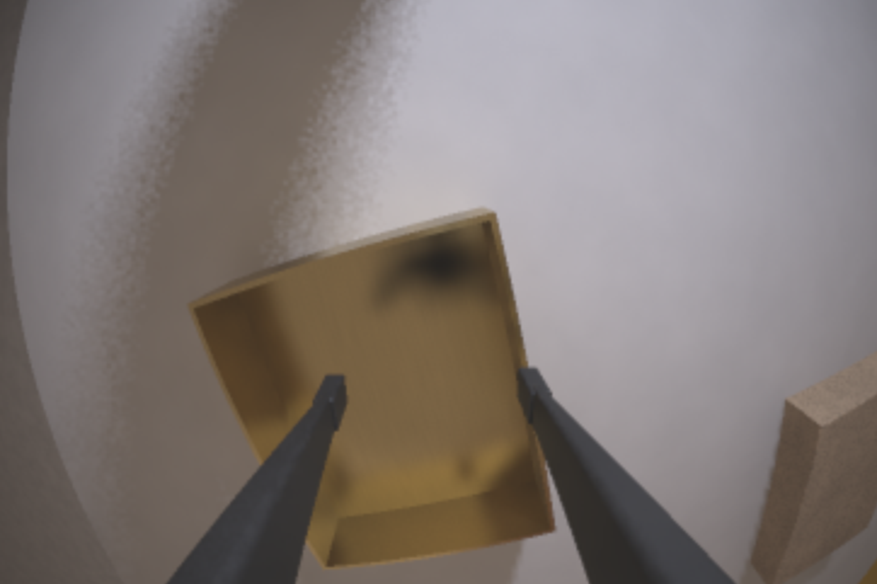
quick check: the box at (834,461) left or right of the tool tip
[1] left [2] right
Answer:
[2]
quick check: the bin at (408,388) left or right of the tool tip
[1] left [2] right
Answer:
[1]
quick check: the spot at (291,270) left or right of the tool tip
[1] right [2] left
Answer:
[2]
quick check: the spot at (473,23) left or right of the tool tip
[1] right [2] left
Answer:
[1]
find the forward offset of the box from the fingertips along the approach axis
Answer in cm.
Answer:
1.6 cm
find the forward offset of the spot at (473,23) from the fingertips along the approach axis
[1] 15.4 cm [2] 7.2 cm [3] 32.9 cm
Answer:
[2]
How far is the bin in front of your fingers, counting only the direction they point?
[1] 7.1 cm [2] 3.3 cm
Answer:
[1]
